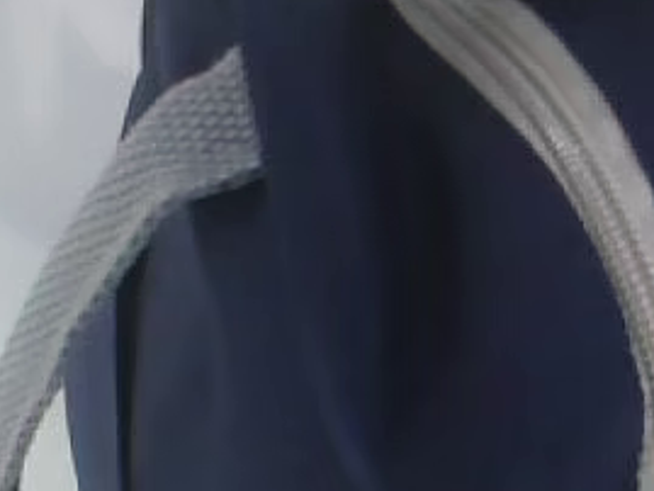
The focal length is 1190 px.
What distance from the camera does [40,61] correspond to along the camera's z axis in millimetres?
385

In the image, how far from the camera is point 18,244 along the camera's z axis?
14.58 inches

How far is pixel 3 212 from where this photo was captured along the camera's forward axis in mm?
373

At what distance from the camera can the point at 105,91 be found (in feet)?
1.256

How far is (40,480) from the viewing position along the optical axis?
0.371 metres

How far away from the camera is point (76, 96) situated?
0.382m
